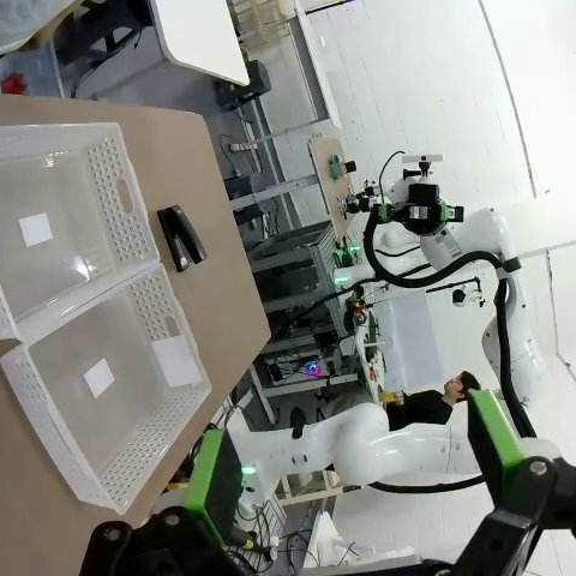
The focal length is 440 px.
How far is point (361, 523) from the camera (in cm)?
279.5
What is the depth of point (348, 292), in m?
2.518
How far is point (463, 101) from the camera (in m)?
3.146
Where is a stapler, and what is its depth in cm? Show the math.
Location: (179, 235)
Endpoints: (166, 242), (195, 230)
Size in the image = √((195 - 166)² + (242 - 230)²) = 31 px
Real size ≈ 5.6 cm
Depth = focal length · real size / size in the image = 440 · 5.6 / 31 = 79.5 cm
